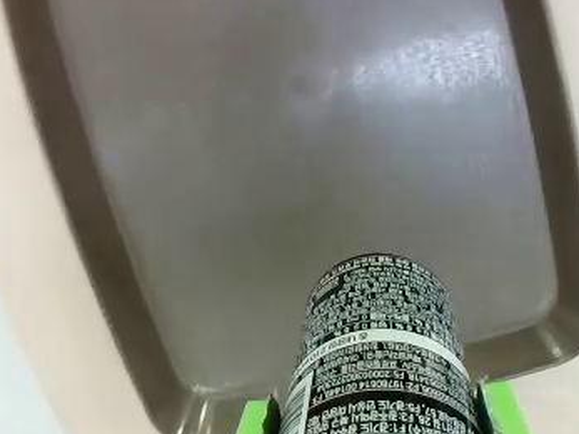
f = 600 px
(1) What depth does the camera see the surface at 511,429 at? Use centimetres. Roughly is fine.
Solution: It's roughly 11 centimetres from the lens.
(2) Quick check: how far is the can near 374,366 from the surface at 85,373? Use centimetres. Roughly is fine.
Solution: 33 centimetres or so.
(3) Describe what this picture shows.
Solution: A black can-like container with dense white printing is at the bottom between bright green gripper parts, above an empty grey-brown tray on a pale surface.
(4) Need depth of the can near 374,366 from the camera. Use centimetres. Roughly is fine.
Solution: 12 centimetres or so.
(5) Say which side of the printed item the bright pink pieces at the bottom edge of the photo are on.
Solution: The pieces at the bottom edge are bright green, not pink, and they show on both sides of the printed item.
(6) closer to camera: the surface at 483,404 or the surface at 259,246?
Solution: The surface at 483,404, it seems.
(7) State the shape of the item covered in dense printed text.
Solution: Roughly cylindrical
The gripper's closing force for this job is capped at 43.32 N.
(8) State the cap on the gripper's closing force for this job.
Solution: The gripper's closing force is capped at 43.32 N.
